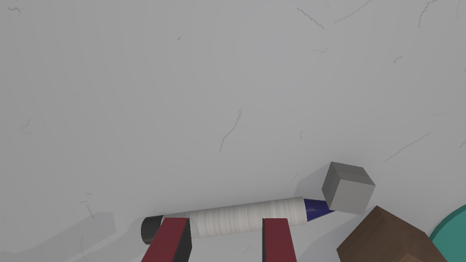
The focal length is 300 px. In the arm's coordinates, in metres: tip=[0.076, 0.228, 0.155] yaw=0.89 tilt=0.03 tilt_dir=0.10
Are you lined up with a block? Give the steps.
Block: at (347, 188)
Spot straight below the gripper: (234, 162)
Error right in the picture ≈ 0.065 m
Error up in the picture ≈ -0.006 m
Picture right, in the arm's axes = (cos(yaw), sin(yaw)) = (cos(0.89), sin(0.89)) = (0.629, 0.777)
Picture up, in the arm's axes = (-sin(yaw), cos(yaw)) = (-0.777, 0.629)
Move = error right × picture right + error up × picture up = 0.065 × (0.629, 0.777) + (-0.006) × (-0.777, 0.629) = (0.046, 0.047) m
Target = tip + move = (0.076, 0.228) + (0.046, 0.047) = (0.122, 0.275) m
Length of the move = √(0.046² + 0.047²) = 0.066 m
Lined up (within 0.02 m)? 0.066 ≥ 0.02, so no
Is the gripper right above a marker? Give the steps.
Marker: at (240, 217)
Spot straight below the gripper: (234, 162)
Error right in the picture ≈ 0.004 m
Error up in the picture ≈ -0.030 m
Picture right, in the arm's axes = (cos(yaw), sin(yaw)) = (cos(0.89), sin(0.89)) = (0.629, 0.777)
Picture up, in the arm's axes = (-sin(yaw), cos(yaw)) = (-0.777, 0.629)
Move = error right × picture right + error up × picture up = 0.004 × (0.629, 0.777) + (-0.030) × (-0.777, 0.629) = (0.026, -0.016) m
Target = tip + move = (0.076, 0.228) + (0.026, -0.016) = (0.102, 0.212) m
Length of the move = √(0.026² + (-0.016)²) = 0.031 m
Lined up (within 0.02 m)? 0.031 ≥ 0.02, so no
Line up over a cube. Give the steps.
Cube: at (390, 249)
Spot straight below the gripper: (234, 162)
Error right in the picture ≈ 0.089 m
Error up in the picture ≈ -0.039 m
Picture right, in the arm's axes = (cos(yaw), sin(yaw)) = (cos(0.89), sin(0.89)) = (0.629, 0.777)
Picture up, in the arm's axes = (-sin(yaw), cos(yaw)) = (-0.777, 0.629)
Move = error right × picture right + error up × picture up = 0.089 × (0.629, 0.777) + (-0.039) × (-0.777, 0.629) = (0.086, 0.045) m
Target = tip + move = (0.076, 0.228) + (0.086, 0.045) = (0.162, 0.273) m
Length of the move = √(0.086² + 0.045²) = 0.097 m
Lined up to begin with (within 0.02 m)? 0.097 ≥ 0.02, so no
